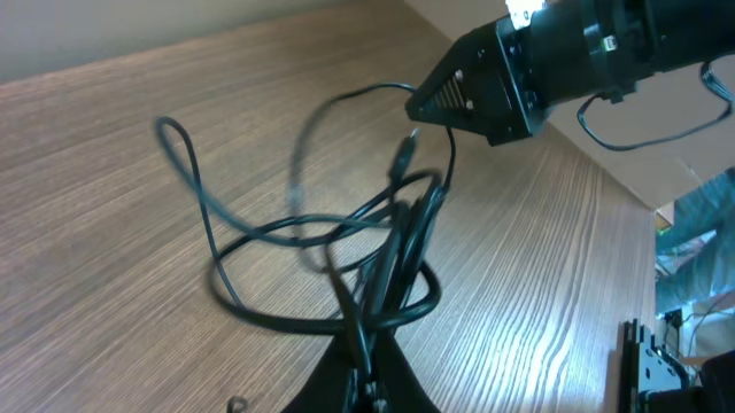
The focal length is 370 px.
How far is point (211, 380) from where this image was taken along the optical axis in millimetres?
295

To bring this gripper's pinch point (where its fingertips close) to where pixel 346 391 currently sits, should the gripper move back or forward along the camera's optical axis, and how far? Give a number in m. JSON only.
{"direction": "back", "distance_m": 0.034}

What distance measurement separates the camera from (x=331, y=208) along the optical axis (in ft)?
1.451

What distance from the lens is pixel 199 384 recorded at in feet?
0.951

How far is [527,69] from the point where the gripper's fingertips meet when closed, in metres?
0.189

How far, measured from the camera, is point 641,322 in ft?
1.893

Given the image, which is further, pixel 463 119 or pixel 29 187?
pixel 29 187

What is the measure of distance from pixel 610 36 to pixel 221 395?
0.351 meters

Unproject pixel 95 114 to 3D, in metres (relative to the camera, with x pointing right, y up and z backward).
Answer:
(-0.281, 0.097, -0.381)

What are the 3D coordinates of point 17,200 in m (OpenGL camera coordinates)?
(-0.292, 0.006, -0.307)

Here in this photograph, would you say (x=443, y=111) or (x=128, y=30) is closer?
(x=443, y=111)

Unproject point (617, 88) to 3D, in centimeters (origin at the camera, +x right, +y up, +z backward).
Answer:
(13.6, 6.5, -20.2)

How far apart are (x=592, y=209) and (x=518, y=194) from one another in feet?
0.631

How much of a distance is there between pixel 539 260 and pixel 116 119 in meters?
0.570

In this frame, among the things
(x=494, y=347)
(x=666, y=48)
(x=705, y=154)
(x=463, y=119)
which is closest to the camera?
(x=666, y=48)

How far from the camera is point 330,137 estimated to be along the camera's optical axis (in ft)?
1.670

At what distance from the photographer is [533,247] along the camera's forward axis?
564mm

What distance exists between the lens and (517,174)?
659mm

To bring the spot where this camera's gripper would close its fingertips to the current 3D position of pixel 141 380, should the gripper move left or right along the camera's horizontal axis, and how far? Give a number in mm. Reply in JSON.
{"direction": "left", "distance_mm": 168}

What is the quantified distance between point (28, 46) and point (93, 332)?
0.979ft

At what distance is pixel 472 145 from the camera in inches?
25.66

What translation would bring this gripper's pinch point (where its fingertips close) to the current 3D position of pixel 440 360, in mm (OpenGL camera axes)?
(77, -128, -296)

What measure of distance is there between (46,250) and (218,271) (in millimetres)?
132

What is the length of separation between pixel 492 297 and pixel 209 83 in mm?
451

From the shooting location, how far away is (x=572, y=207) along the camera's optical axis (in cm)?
67.9

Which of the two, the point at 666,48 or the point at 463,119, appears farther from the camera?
the point at 463,119

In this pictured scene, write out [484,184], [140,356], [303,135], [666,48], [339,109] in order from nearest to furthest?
[666,48] < [140,356] < [303,135] < [339,109] < [484,184]
